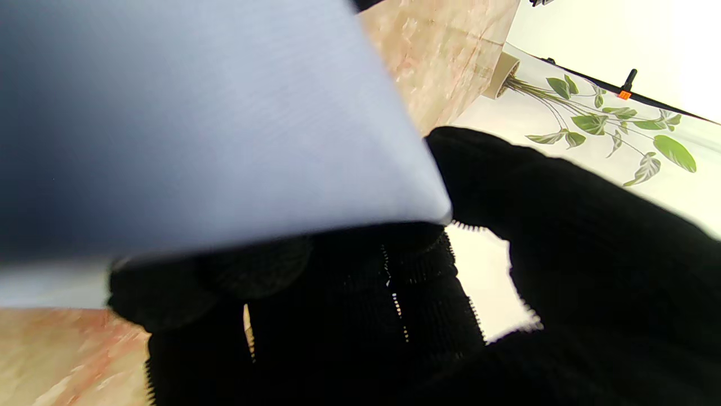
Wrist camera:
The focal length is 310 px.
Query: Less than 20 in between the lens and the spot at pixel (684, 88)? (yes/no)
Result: no
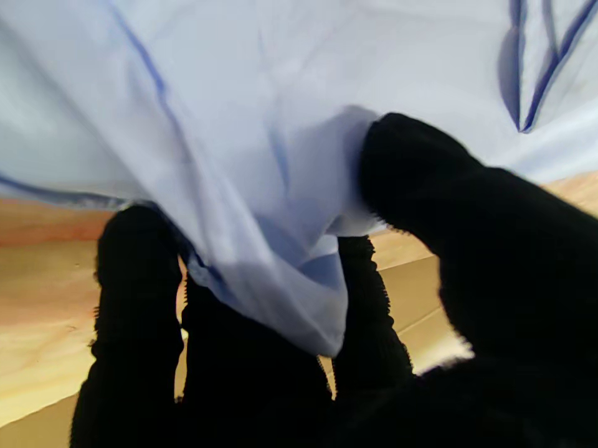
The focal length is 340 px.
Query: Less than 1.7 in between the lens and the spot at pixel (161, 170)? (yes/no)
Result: no
